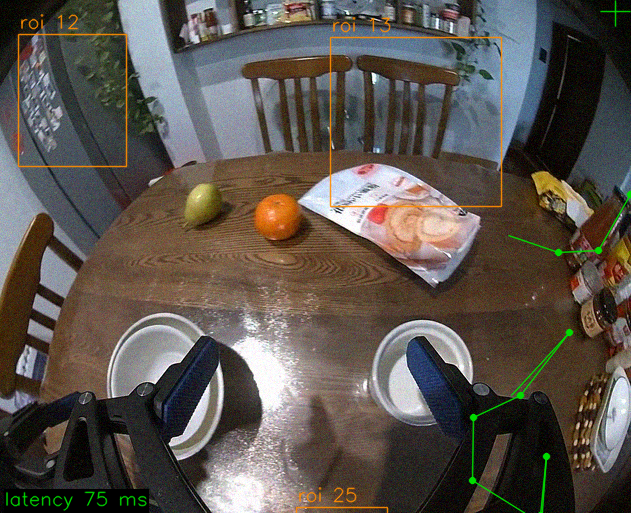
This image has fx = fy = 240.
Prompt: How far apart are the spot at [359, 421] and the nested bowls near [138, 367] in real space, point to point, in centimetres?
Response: Approx. 22.8 cm

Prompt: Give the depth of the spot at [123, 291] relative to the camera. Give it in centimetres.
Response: Approx. 28.6 cm

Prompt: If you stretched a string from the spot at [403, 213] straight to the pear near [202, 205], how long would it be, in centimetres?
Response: Approx. 26.4 cm

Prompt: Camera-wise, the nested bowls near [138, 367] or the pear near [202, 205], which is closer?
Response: The nested bowls

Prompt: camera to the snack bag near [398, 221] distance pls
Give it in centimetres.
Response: Approx. 25.5 cm

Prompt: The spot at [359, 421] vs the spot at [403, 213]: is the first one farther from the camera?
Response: No

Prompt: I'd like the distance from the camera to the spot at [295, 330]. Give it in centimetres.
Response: Approx. 24.5 cm

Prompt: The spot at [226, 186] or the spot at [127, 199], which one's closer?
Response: The spot at [226, 186]

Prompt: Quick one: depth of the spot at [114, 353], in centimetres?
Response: Approx. 17.6 cm

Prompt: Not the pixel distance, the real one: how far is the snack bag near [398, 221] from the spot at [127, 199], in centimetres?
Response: Approx. 119.8 cm

